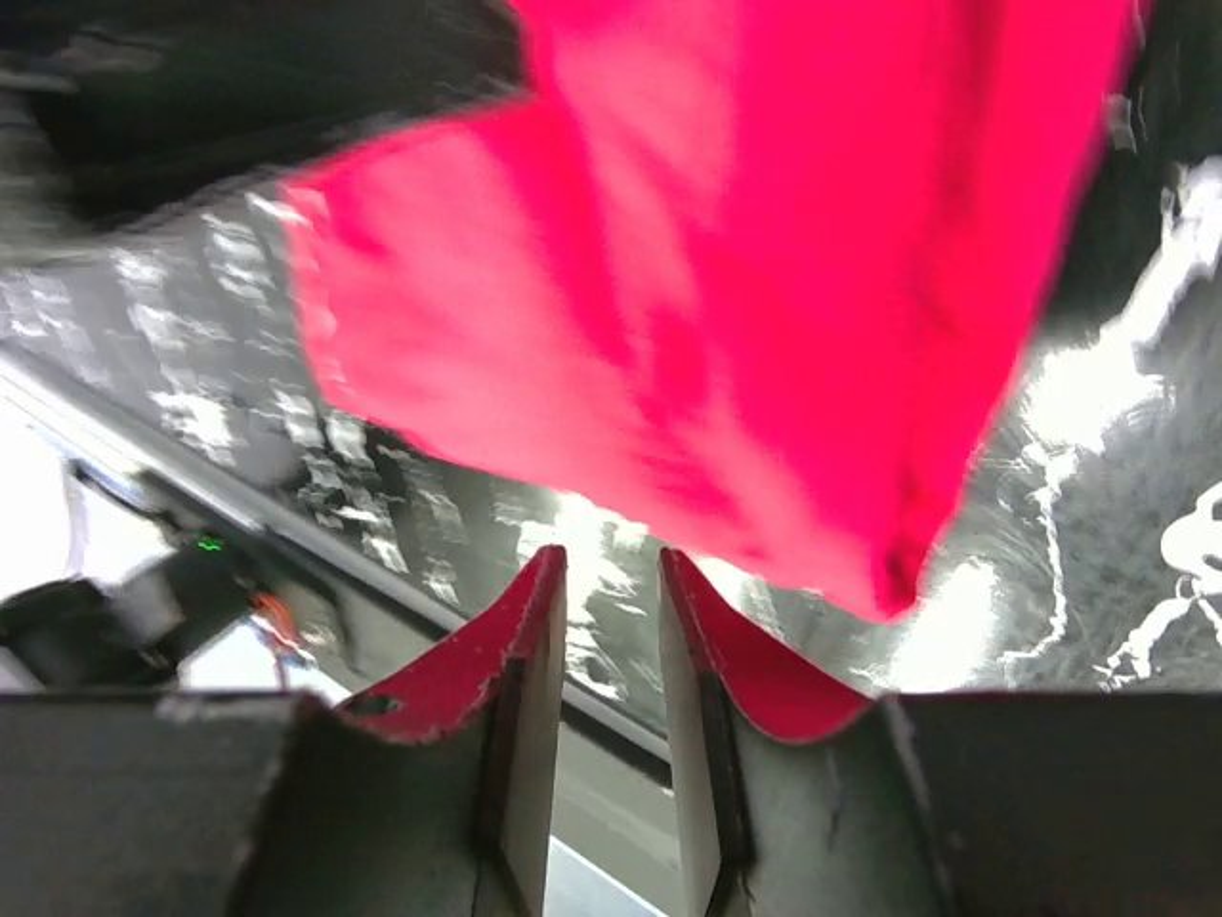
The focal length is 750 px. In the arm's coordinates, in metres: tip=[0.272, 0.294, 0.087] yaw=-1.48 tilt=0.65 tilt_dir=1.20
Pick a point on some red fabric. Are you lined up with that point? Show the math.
Red fabric: pixel (715, 285)
Spot straight below the gripper: (705, 470)
Gap right in the image ≈ 0.001 m
Gap up in the image ≈ 0.047 m
Image right, in the arm's axes = (cos(yaw), sin(yaw)) = (cos(-1.48), sin(-1.48)) = (0.091, -0.996)
Image up, in the arm's axes = (-sin(yaw), cos(yaw)) = (0.996, 0.091)
Move = gap right * image right + gap up * image up = 0.001 * (0.091, -0.996) + 0.047 * (0.996, 0.091) = (0.047, 0.003) m
Goal = tip + move = (0.272, 0.294) + (0.047, 0.003) = (0.319, 0.297) m
Distance to move = sqrt(0.047^2 + 0.003^2) = 0.047 m
Lined up (within 0.02 m)? 0.047 >= 0.02, so no
